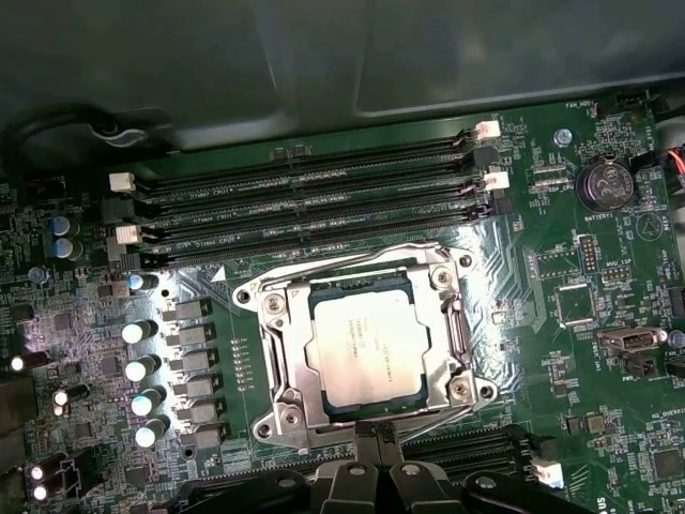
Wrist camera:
The point at <496, 209> sits 16.5cm from the camera.
The point at <309, 15> has a depth from the camera of 10.7cm.
The camera's distance to the point at <587, 127> comes out to 18.6cm.
The z-distance from the camera to the point at <596, 311> is 18.3cm.
The point at <299, 86> appears at a camera distance of 14.4cm.
Between the point at <587, 127> and the point at <299, 86>, the distance is 13.0cm.
The range from the camera to the point at <57, 275> is 17.4cm.
